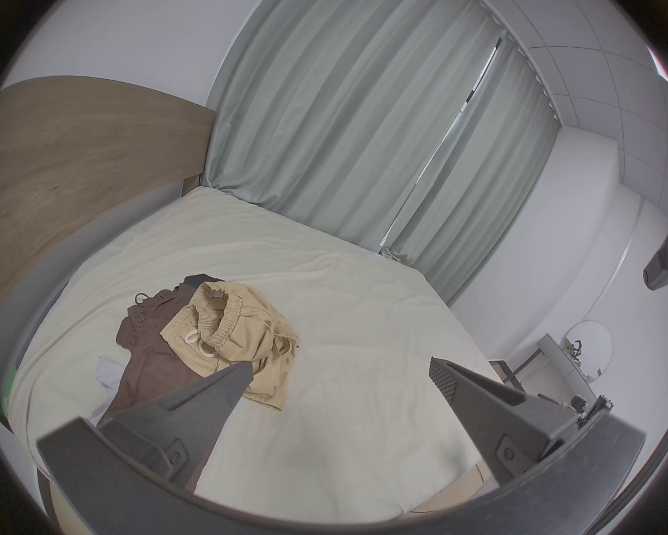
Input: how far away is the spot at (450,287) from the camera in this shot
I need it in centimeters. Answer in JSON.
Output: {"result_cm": 194.6}
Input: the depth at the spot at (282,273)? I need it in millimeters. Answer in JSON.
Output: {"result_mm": 733}
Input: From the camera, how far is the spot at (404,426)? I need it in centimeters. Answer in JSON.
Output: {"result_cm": 41.5}
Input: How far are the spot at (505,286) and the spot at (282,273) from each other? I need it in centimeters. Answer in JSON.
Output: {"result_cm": 229.7}
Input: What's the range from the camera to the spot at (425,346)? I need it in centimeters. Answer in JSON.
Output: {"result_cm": 77.5}
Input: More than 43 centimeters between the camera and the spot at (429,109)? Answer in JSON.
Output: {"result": true}
